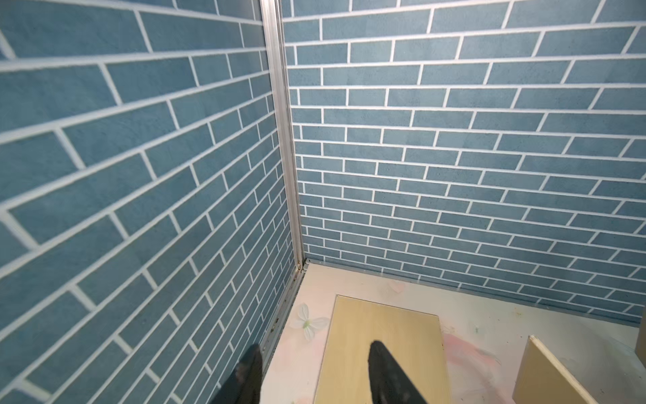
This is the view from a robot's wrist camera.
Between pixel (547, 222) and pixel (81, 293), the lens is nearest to pixel (81, 293).
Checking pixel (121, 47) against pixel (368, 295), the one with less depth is pixel (121, 47).
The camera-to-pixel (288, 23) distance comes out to 49.4 cm.
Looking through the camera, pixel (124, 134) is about 24.6 cm away.
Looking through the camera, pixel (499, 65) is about 43.0 cm away.
